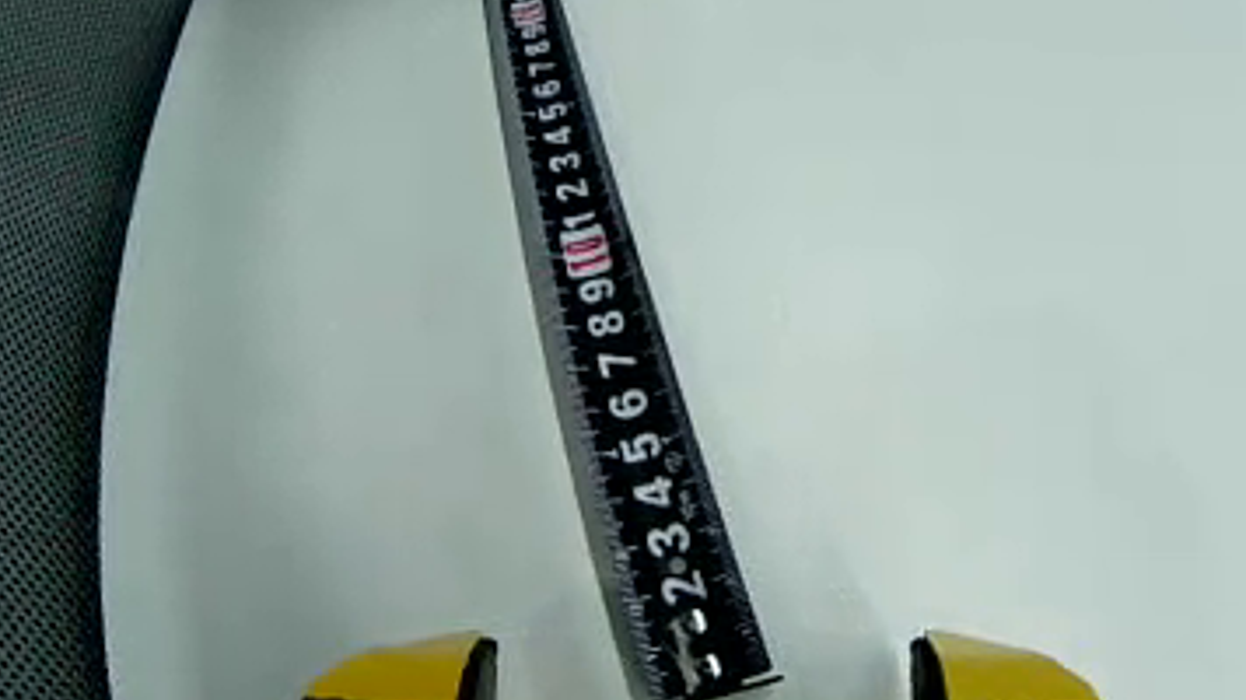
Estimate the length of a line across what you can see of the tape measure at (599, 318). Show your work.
Real size ≈ 2.6 cm
Edge pixels: (545, 336), (652, 302)
Apparent size = sqrt((652 - 545)^2 + (336 - 302)^2) = 112 px
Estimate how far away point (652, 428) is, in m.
0.150
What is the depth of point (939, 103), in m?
0.205
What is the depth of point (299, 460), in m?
0.161
